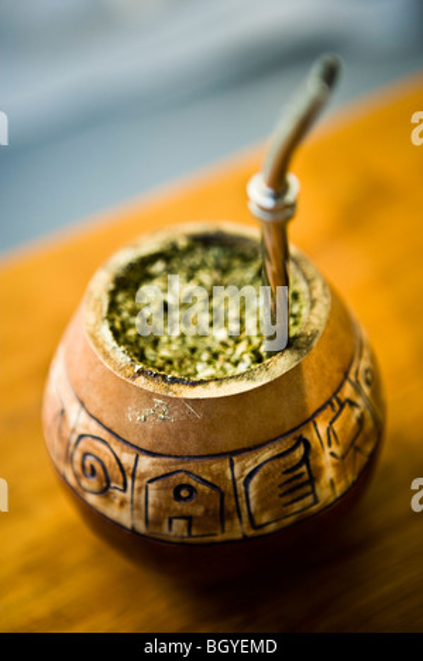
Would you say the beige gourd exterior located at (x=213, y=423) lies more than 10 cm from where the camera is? Yes
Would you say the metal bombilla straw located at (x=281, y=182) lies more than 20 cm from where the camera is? Yes
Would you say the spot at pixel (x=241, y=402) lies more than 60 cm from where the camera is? No
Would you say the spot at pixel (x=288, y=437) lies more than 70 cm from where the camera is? No
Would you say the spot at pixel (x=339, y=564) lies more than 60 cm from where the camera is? No
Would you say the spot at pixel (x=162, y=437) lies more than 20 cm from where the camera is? Yes
